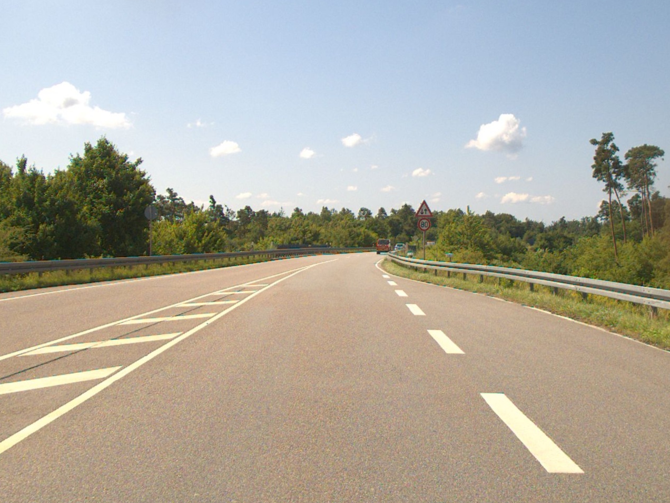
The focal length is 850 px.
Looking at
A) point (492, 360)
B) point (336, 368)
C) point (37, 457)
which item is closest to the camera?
point (37, 457)

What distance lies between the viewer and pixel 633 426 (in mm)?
7106

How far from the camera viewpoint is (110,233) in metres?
42.9

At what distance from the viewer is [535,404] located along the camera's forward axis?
8137mm

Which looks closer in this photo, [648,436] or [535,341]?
[648,436]

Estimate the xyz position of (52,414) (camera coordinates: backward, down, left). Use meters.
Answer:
(-7.50, 1.34, 2.45)

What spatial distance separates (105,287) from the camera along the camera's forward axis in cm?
2535

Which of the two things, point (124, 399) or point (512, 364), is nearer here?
point (124, 399)

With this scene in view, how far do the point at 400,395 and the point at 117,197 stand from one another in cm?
3622

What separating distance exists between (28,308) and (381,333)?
7873 mm

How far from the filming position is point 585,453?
625cm

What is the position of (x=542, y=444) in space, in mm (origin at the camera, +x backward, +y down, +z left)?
(-6445, 1397, -1583)

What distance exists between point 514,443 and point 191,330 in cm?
856

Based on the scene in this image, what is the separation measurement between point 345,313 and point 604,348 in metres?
6.47

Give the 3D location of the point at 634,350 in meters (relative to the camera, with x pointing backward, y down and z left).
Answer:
(-12.21, 1.37, -4.34)

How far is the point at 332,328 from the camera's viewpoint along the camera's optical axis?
48.4ft

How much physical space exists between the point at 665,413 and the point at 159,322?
10.1 m

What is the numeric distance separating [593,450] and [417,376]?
339cm

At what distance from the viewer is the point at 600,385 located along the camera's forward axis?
30.3ft

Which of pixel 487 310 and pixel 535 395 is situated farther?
pixel 487 310

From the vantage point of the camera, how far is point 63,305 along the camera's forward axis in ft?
61.4

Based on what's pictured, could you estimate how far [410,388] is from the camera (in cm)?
885

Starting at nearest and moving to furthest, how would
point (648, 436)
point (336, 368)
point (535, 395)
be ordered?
point (648, 436) → point (535, 395) → point (336, 368)
